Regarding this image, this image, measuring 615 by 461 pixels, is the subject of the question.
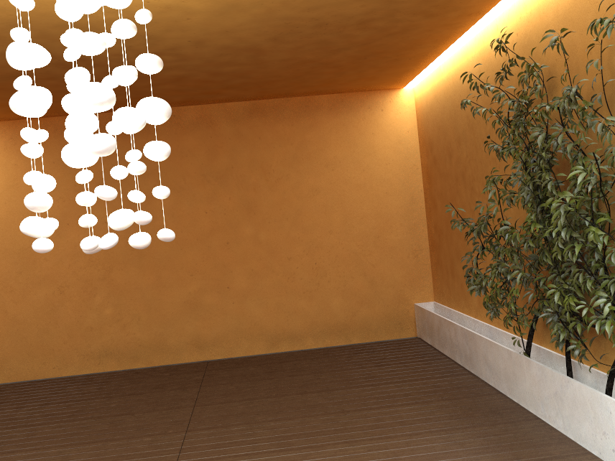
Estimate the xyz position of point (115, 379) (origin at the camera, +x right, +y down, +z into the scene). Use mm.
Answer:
(-2080, 1612, 6898)

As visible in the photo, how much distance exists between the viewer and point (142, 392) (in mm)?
6218

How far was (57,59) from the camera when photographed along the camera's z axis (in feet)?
16.6

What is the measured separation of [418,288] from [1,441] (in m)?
4.71

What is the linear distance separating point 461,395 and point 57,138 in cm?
524

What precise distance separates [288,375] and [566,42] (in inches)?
155

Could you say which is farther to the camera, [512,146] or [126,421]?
[126,421]

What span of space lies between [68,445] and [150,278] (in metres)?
2.83

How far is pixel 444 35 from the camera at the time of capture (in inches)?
216

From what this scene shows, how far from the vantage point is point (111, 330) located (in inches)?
291

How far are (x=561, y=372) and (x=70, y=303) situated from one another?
210 inches

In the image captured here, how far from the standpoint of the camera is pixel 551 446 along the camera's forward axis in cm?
394

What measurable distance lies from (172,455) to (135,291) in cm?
333

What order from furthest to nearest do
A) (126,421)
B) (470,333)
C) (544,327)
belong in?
(470,333) > (126,421) > (544,327)

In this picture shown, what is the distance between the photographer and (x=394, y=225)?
7.68m

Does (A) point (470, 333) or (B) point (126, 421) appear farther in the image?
(A) point (470, 333)

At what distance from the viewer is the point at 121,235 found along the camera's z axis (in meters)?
7.40

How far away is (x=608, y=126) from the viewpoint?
3476mm

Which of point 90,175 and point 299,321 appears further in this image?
point 299,321

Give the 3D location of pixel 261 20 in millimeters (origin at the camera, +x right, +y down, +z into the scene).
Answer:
(-335, -1519, 4575)

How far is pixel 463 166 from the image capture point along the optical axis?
20.4ft

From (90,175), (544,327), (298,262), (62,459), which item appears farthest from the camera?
(298,262)

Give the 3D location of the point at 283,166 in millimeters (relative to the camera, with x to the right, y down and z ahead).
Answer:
(-287, -756, 7559)
